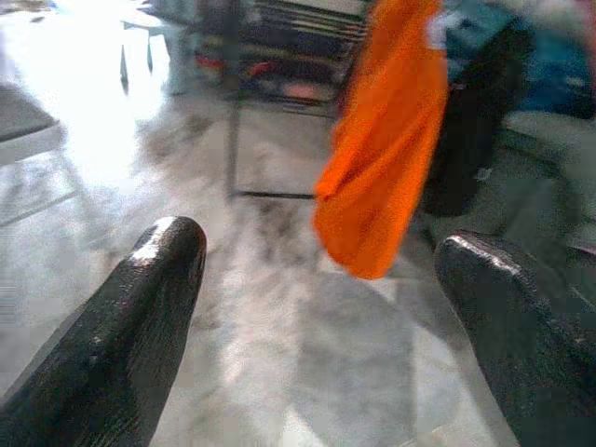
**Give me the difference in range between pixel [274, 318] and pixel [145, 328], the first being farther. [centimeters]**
around 93.0 centimeters

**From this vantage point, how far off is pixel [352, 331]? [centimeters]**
around 102.3 centimeters

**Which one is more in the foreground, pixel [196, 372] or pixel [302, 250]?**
pixel [196, 372]

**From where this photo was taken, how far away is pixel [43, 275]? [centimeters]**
around 93.7 centimeters

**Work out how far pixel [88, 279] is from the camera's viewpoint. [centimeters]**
around 95.4 centimeters

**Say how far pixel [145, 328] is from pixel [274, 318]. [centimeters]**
around 95.8 centimeters

